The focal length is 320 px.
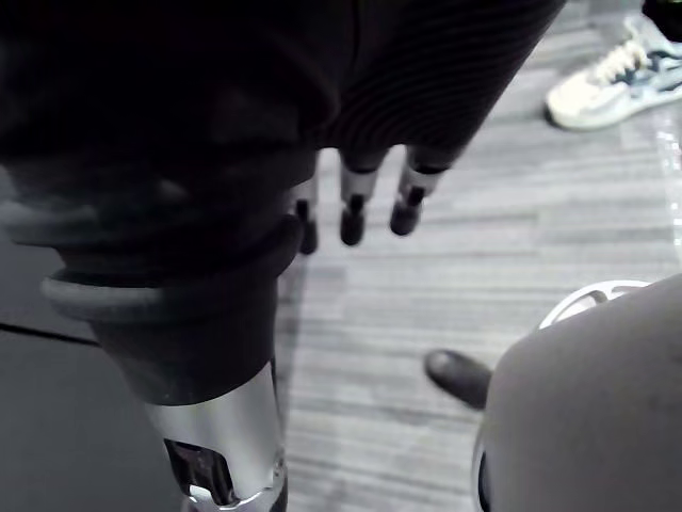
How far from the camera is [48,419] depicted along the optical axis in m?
0.258

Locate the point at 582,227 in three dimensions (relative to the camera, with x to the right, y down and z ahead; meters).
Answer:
(0.364, -0.059, 0.468)

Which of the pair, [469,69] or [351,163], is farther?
[351,163]

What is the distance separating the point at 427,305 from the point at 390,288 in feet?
0.211

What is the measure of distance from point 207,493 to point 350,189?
118mm

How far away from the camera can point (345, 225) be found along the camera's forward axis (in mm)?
167

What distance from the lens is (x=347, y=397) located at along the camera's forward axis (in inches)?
19.91

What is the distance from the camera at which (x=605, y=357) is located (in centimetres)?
16.4

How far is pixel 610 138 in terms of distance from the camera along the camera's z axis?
48.8 centimetres

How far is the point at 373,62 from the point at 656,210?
0.588 m

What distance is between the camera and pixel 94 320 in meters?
0.063

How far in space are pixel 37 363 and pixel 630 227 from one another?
694 millimetres

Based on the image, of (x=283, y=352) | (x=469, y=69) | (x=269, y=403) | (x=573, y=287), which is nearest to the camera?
(x=469, y=69)

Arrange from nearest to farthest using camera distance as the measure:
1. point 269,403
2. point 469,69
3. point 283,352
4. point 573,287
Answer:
point 469,69, point 269,403, point 573,287, point 283,352

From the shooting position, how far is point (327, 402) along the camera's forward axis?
513 mm

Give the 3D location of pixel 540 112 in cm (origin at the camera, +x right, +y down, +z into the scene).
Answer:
(34.2, -25.6, 52.8)

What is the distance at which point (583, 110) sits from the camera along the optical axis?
19.73 inches

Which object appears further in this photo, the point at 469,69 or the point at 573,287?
the point at 573,287

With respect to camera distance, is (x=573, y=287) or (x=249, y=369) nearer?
(x=249, y=369)

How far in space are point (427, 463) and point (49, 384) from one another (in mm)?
450

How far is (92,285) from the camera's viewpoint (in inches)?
2.37

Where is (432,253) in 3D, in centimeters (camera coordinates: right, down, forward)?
(16.2, -2.4, 52.3)

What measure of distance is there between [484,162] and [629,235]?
0.739 feet
